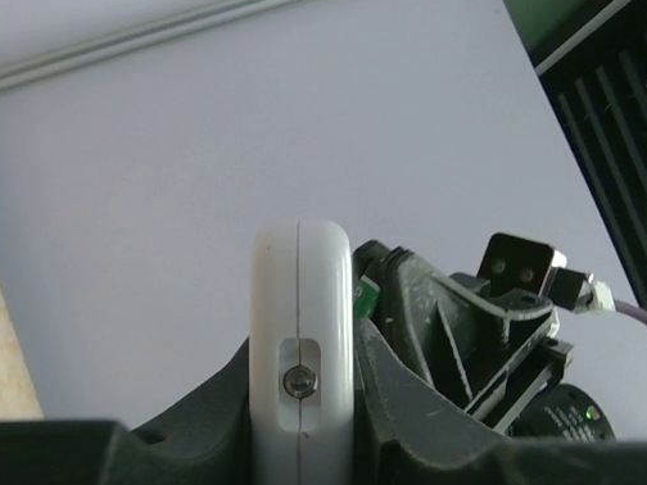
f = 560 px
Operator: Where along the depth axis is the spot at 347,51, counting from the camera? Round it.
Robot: From the look of it, the spot at 347,51 is 95 cm from the camera.
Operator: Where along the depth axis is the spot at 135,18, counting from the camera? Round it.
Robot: From the look of it, the spot at 135,18 is 87 cm from the camera.
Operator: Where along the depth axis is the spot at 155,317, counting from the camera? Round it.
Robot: From the look of it, the spot at 155,317 is 85 cm from the camera.
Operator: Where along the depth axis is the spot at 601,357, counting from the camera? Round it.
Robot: From the look of it, the spot at 601,357 is 91 cm from the camera.
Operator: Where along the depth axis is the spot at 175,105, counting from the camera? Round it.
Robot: From the look of it, the spot at 175,105 is 90 cm from the camera.
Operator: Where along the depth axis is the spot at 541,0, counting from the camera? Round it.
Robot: From the look of it, the spot at 541,0 is 204 cm from the camera.
